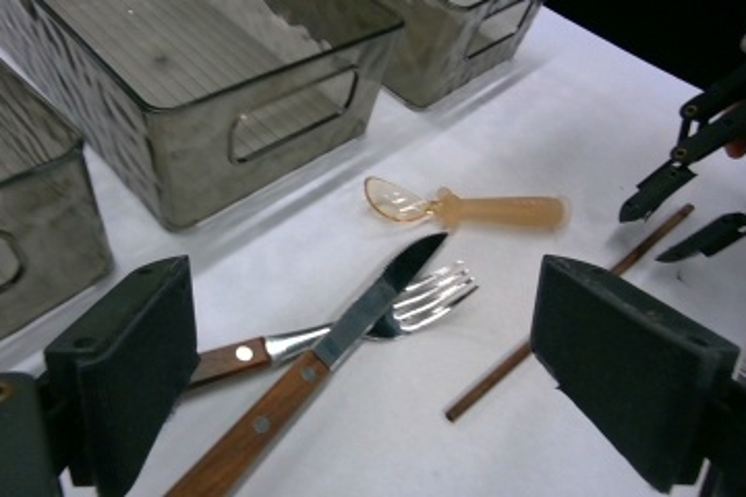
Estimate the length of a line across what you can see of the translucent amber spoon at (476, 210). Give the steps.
True size ≈ 12.0 cm
Opposite edges: (367, 198), (565, 220)
Size in pixels = √((565 - 367)² + (220 - 198)²) = 199 px
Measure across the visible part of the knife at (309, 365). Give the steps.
True size ≈ 1.5 cm
Opposite edges: (299, 356), (324, 380)
Size in pixels = √((324 - 299)² + (380 - 356)²) = 35 px
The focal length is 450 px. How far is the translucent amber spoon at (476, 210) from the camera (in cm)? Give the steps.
Depth = focal length · true size / size in pixels = 450 · 12.0 / 199 = 27.1 cm
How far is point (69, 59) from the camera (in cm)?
20.0
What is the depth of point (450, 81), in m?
0.325
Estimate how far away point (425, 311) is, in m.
0.225
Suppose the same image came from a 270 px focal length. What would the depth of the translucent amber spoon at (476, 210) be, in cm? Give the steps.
Depth = focal length · true size / size in pixels = 270 · 12.0 / 199 = 16.3 cm
